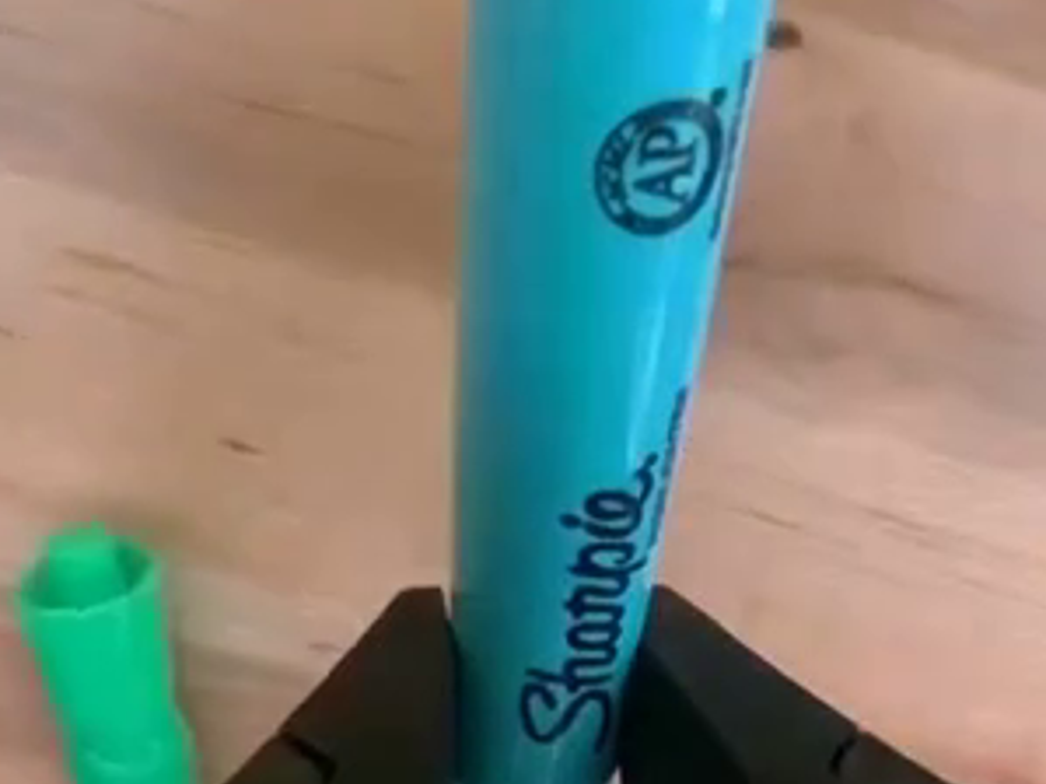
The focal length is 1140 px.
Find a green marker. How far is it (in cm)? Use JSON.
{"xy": [89, 593], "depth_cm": 15.5}
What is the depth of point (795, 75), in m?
0.128
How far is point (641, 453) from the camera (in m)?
0.074
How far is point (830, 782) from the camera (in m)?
0.067
